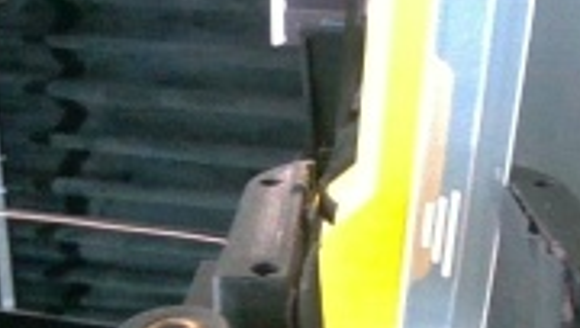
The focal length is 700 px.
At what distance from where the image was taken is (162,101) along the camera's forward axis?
6.692 ft

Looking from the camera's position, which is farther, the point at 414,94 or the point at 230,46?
the point at 230,46

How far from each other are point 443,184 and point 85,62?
2067 millimetres

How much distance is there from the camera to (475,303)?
0.296ft

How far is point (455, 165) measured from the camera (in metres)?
0.087

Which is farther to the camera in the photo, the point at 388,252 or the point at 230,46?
the point at 230,46

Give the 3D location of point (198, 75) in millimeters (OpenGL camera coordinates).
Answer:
(-254, 248, -2015)

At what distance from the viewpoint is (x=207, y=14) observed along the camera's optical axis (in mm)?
1975

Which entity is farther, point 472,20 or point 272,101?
point 272,101

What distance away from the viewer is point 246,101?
2.009 metres

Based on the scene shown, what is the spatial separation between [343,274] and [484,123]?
0.030 meters

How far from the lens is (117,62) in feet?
6.676

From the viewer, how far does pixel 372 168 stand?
0.090 meters

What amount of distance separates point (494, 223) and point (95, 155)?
6.864ft

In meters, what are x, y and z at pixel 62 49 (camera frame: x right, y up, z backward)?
(-0.638, 0.321, -2.044)

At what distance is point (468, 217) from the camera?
8.9cm

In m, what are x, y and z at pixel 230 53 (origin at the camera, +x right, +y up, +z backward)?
(-0.162, 0.308, -1.990)

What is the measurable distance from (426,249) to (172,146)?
2.005m

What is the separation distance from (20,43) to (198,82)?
20.25 inches

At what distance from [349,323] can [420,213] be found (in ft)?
0.085

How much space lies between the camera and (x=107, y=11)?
6.589 feet
